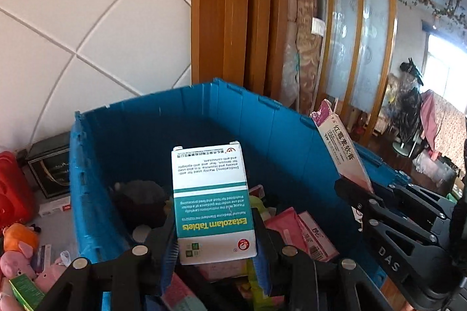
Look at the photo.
I'd like the real length of the tablet box at 214,201, please. (in metres) Leave out the unit.
Answer:
0.061
Jaw opening for the tablet box at 214,201? (in metres) Leave out the unit.
Answer:
0.038
Say which is more distant from the camera: the blue bin at 280,142 or the tablet box at 214,201.
Answer:
blue bin
